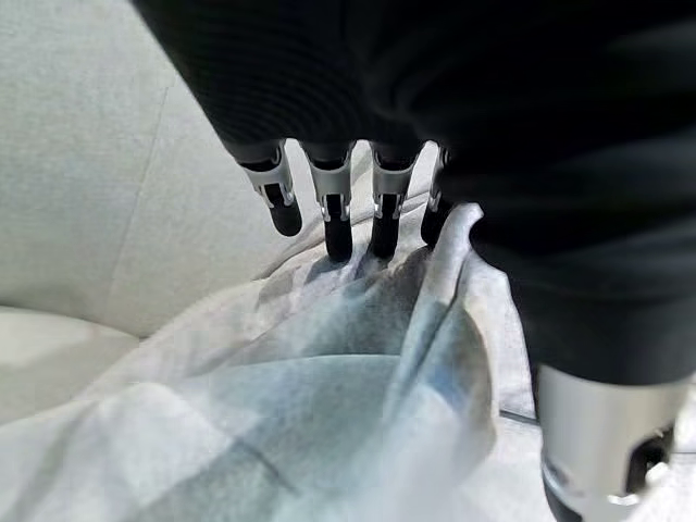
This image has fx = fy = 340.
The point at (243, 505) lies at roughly 11.0 cm from the camera.
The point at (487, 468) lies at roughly 12.5 cm from the camera.
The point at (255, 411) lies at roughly 12.7 cm from the camera.
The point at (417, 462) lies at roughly 10.9 cm from the camera.
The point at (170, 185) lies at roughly 40.2 cm from the camera.
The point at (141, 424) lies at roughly 13.1 cm from the camera.
